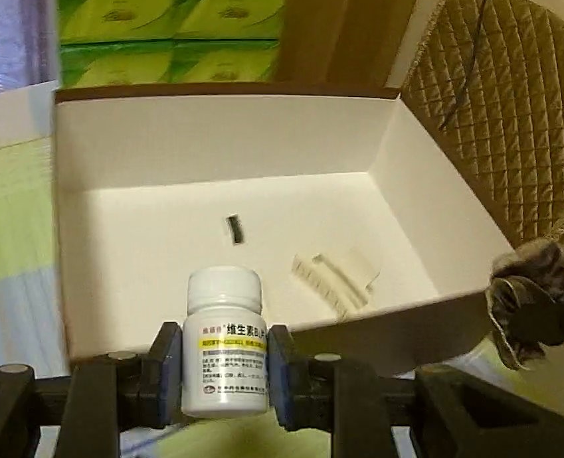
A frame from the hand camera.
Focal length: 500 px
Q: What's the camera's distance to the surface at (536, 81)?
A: Approximately 71.9 cm.
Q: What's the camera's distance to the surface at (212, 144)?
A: Approximately 46.6 cm.
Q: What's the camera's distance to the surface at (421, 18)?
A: Approximately 90.9 cm.
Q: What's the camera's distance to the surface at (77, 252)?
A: Approximately 40.2 cm.
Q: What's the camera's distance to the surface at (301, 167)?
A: Approximately 53.3 cm.
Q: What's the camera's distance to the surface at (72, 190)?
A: Approximately 44.6 cm.
